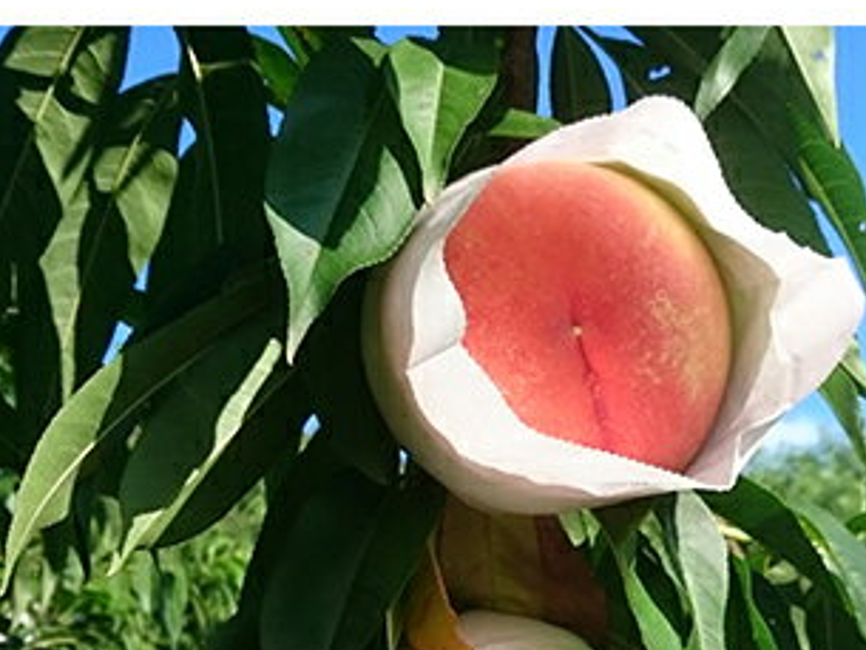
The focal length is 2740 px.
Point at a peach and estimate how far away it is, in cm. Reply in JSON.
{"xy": [594, 310], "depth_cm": 63.8}
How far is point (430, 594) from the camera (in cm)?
65.9
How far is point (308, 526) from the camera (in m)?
0.662
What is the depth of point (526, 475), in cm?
61.9
